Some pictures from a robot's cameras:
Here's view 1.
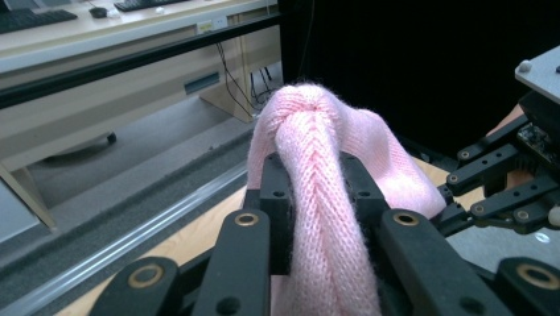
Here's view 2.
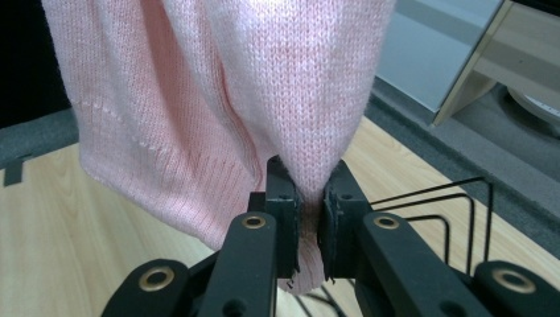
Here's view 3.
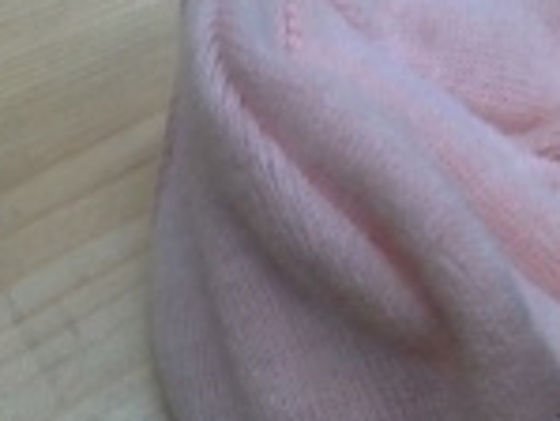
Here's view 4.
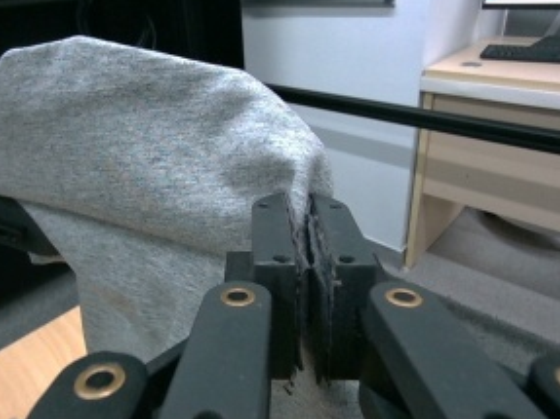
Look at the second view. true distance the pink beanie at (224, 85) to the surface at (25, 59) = 55 in.
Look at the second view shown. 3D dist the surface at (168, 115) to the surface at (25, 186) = 15 in.
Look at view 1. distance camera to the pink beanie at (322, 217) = 3 in.
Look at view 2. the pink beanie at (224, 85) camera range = 4 in.
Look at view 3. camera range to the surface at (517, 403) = 4 in.
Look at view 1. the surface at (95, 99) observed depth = 46 in.
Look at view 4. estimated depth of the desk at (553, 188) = 47 in.
